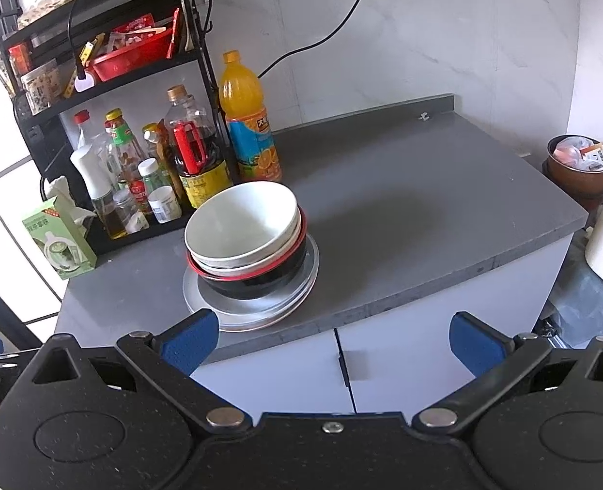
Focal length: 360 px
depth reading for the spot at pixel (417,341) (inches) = 23.5
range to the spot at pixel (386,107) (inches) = 32.8
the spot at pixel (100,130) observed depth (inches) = 27.9
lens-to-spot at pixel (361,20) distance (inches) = 27.2
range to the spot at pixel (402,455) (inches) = 1.9
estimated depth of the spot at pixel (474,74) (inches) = 32.5
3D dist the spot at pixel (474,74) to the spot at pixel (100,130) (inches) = 38.5
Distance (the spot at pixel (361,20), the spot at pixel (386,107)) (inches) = 9.2
